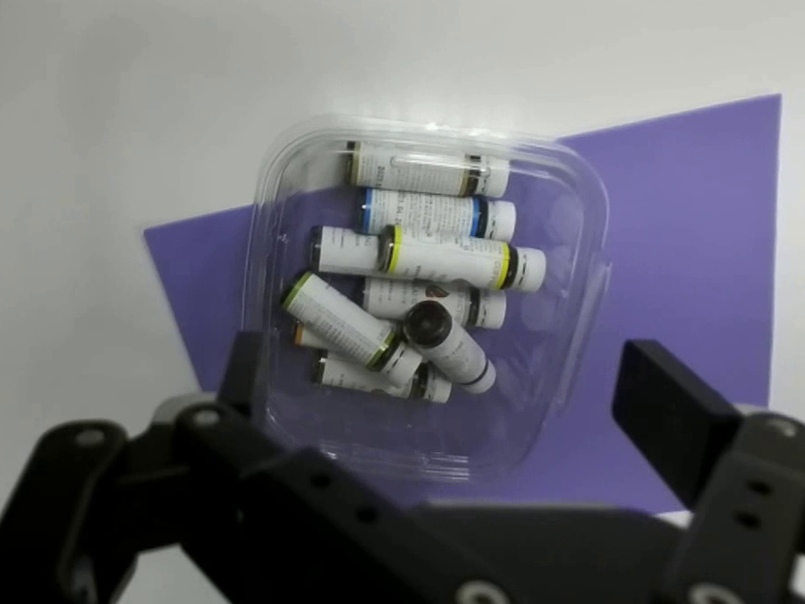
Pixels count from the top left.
The true width of the plastic container is 19.7 cm.
Looking through the camera, the purple sheet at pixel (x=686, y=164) is about 32.9 cm away.
